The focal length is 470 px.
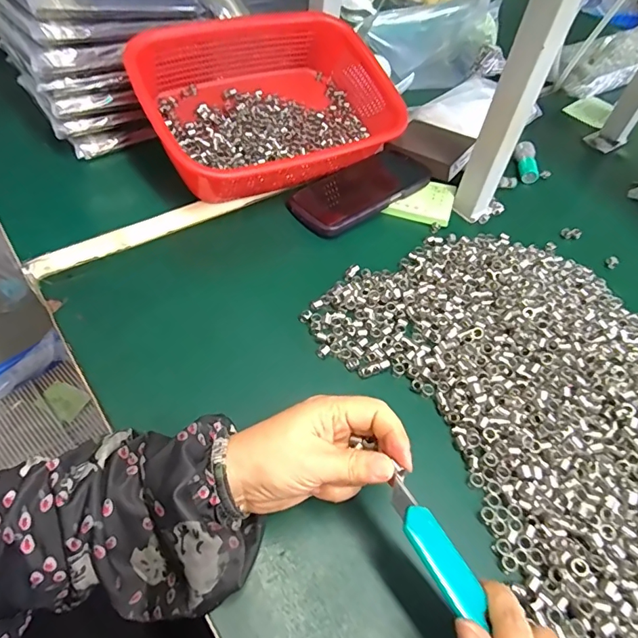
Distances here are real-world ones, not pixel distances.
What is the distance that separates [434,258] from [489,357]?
130mm

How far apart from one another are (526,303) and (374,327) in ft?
0.487

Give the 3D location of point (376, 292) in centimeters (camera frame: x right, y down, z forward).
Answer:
(5.5, -2.5, 45.1)

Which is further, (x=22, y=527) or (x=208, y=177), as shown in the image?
(x=208, y=177)

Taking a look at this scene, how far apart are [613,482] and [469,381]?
0.400 feet

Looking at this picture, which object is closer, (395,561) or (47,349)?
(395,561)

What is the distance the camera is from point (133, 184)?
61.2 cm

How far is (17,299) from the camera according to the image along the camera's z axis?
4.489 ft

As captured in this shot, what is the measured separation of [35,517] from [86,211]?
17.13 inches

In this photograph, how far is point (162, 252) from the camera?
0.471m

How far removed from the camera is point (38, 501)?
270mm

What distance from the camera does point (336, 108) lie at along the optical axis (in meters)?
0.618

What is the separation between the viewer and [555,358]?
401 mm

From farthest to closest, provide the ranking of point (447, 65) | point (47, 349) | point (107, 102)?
point (47, 349) > point (447, 65) > point (107, 102)

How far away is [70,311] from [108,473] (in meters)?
0.193

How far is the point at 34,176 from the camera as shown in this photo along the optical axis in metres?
0.574

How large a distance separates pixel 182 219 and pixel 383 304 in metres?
0.237

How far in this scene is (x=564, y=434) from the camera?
1.178ft

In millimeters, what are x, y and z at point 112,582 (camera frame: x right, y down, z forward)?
(-120, 152, 272)

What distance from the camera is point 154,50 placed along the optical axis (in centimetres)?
51.5

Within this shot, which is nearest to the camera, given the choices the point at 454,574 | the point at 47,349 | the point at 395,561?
the point at 454,574

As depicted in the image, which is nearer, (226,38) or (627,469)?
(627,469)

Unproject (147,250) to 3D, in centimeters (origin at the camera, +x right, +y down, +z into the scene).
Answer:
(-17.2, -6.8, 47.2)
